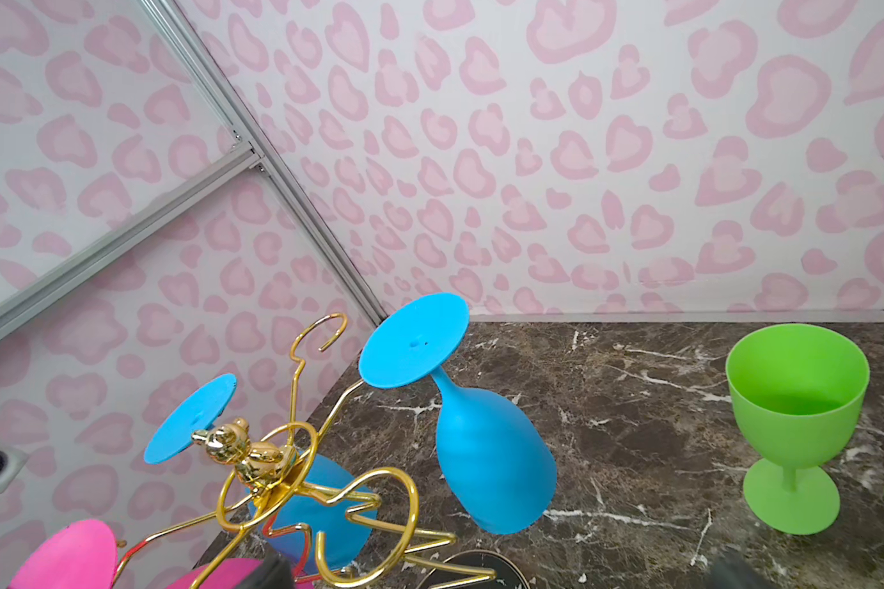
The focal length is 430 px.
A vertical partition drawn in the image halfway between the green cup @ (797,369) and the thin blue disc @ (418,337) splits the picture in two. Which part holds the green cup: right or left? right
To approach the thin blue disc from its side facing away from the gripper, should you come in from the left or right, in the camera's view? left
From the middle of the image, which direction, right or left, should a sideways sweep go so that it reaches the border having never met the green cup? left
